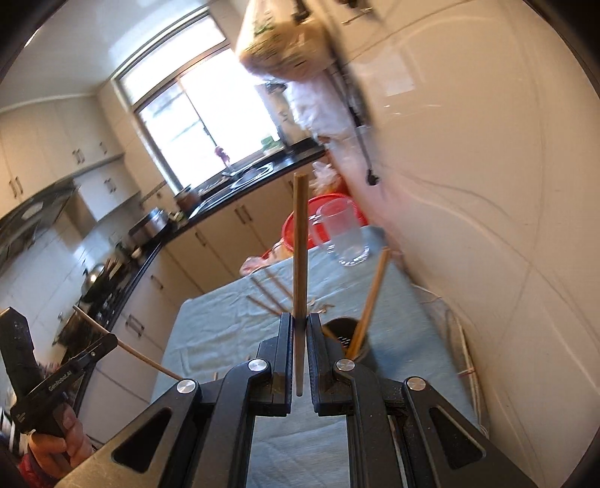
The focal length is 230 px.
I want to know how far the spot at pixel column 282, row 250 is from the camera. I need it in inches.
40.1in

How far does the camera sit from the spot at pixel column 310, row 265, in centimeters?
64.0cm

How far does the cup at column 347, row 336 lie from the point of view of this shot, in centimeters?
34.0cm

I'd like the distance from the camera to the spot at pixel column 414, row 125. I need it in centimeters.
31.6cm

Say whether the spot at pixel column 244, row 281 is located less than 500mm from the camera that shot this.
no

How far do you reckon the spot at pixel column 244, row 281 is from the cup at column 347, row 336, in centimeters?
45.3cm

